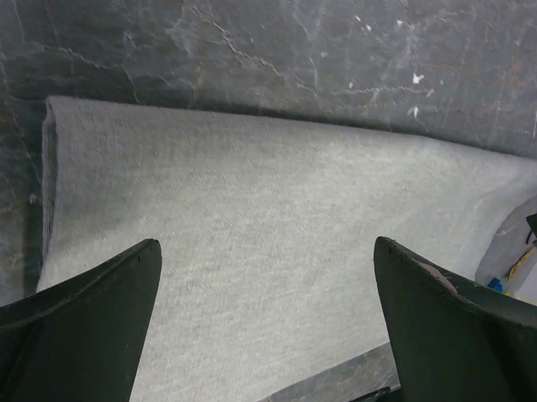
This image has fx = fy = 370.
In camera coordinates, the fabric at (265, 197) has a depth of 221 mm.
